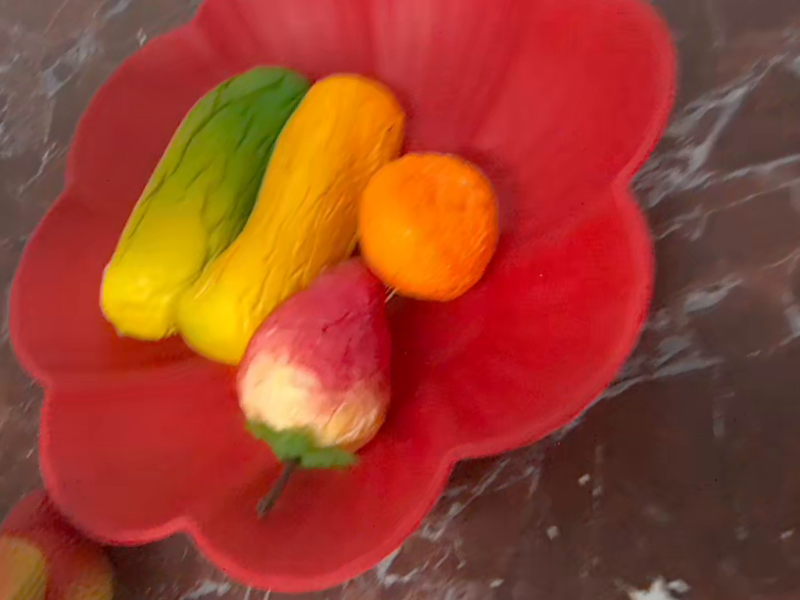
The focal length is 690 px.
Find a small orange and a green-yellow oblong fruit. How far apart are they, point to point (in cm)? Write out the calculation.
Small orange: pixel (426, 197), depth ≈ 23.2 cm
Green-yellow oblong fruit: pixel (201, 189), depth ≈ 27.3 cm
Offset in the image plane ≈ 8.6 cm
Depth offset = 27.3 - 23.2 = 4.1 cm
Straight-line distance = √(offset in the image plane² + depth offset²) = √(8.6² + 4.1²) = 9.5 cm
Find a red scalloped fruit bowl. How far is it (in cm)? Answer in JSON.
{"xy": [522, 56], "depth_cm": 25.8}
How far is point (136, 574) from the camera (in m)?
0.27
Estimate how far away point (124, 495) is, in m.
0.24
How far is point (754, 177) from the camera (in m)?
0.23
